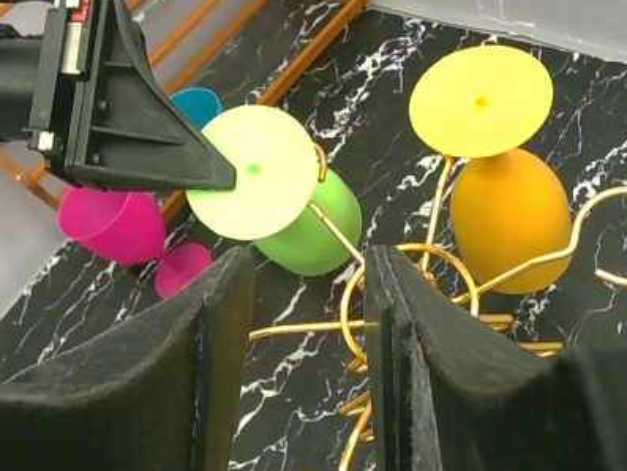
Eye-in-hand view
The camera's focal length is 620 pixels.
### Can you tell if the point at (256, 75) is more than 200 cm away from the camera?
no

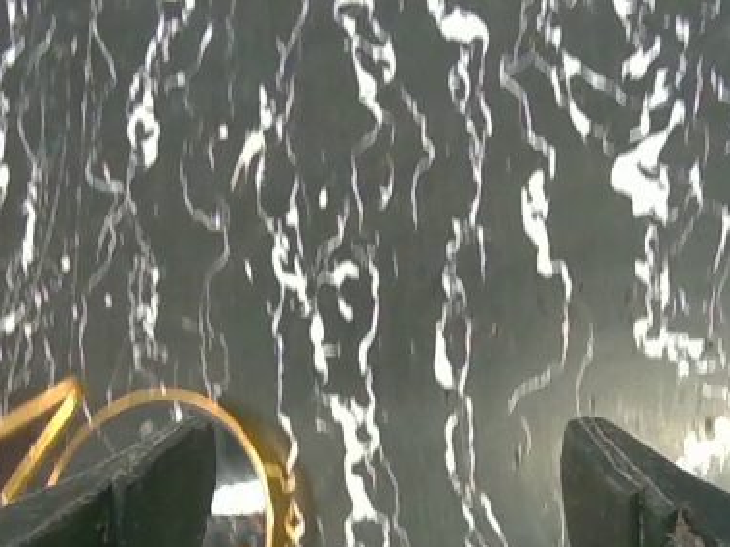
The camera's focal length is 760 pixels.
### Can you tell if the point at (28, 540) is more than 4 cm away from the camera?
yes

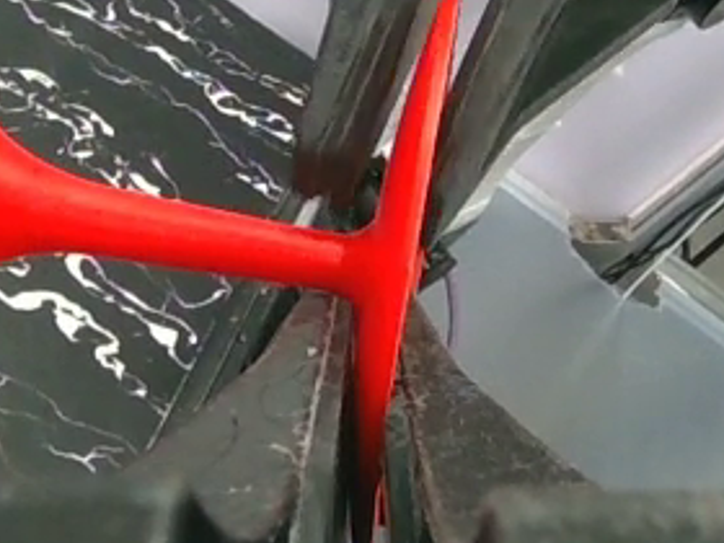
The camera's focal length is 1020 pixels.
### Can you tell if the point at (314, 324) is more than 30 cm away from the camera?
no

